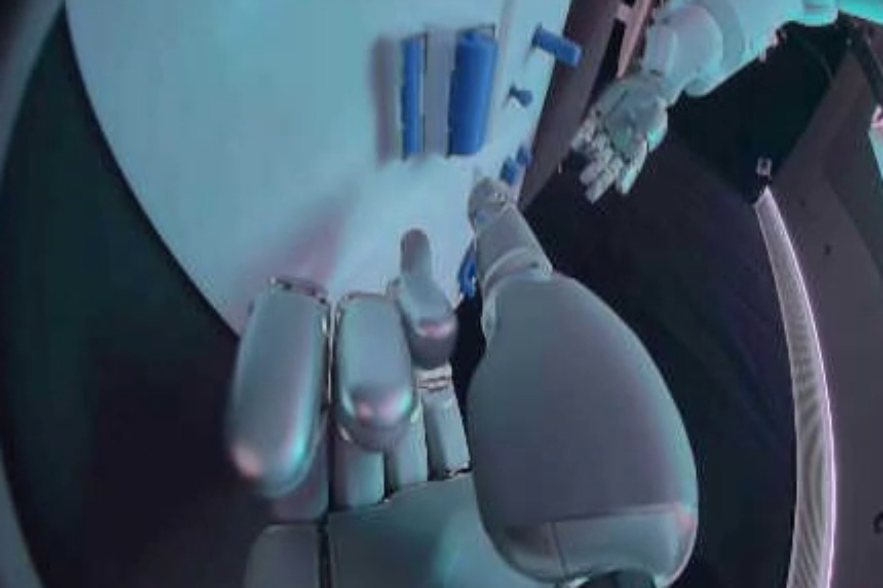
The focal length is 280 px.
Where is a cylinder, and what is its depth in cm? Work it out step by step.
Position in the image: (475, 89)
Opposite edges: (462, 154), (479, 30)
Span in pixels = √((479 - 462)² + (154 - 30)²) = 125 px
Physical span ≈ 6.4 cm
Distance = focal length · physical span / span in pixels = 280 · 6.4 / 125 = 14.3 cm
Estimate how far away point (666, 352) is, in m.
0.92
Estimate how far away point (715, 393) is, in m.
0.91
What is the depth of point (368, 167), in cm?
14.1
